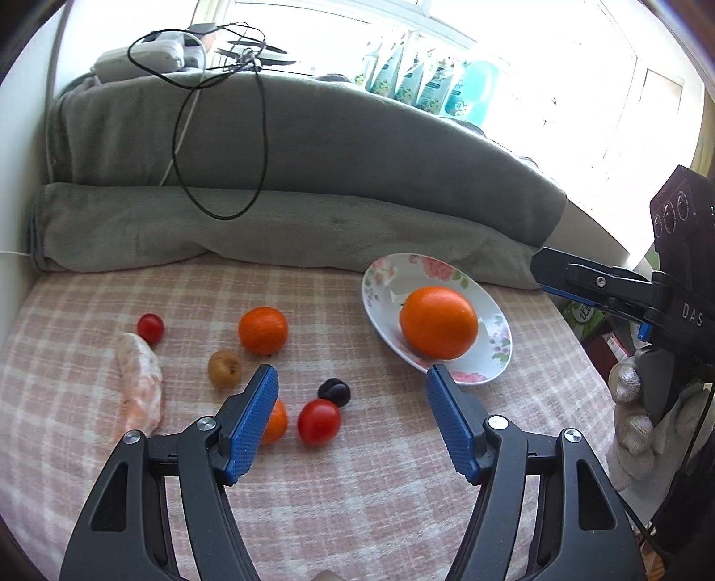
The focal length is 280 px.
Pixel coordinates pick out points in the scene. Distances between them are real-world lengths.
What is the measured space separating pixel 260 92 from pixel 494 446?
314mm

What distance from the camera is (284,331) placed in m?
0.213

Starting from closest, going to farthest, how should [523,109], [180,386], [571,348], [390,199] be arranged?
[180,386] → [390,199] → [571,348] → [523,109]

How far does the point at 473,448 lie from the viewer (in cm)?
6.5

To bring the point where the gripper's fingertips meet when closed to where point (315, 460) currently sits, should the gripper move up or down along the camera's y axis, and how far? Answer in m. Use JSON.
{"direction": "down", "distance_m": 0.080}

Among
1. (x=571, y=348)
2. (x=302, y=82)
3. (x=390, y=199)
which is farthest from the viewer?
(x=571, y=348)

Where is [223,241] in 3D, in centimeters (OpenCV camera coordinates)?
(-13.3, -5.7, 25.6)

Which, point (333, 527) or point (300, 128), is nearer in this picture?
point (333, 527)

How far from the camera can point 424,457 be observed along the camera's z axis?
0.610 feet

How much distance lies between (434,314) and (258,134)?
9.71 inches

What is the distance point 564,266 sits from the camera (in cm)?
10.4

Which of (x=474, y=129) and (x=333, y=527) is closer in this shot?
(x=333, y=527)

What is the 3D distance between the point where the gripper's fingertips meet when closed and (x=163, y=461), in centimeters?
9.4

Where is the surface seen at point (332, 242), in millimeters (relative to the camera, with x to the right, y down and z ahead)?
(-22, -61, 297)

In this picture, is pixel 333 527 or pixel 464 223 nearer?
pixel 333 527

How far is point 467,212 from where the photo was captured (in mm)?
365

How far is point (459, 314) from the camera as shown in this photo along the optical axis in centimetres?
22.2

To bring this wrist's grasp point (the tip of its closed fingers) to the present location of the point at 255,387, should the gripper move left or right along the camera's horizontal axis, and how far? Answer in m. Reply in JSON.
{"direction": "left", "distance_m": 0.036}

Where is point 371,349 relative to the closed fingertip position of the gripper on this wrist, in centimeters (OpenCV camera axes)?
(1.8, 1.4, 12.5)

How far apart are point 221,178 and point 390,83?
1.714ft

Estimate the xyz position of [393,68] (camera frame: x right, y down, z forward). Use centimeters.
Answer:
(10.0, -55.4, 48.8)

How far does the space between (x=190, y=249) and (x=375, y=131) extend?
0.238m

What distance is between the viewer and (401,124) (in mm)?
262

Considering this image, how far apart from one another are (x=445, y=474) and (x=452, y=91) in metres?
0.787

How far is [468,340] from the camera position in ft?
0.731

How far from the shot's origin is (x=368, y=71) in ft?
1.609

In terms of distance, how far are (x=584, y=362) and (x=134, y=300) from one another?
24.89 inches
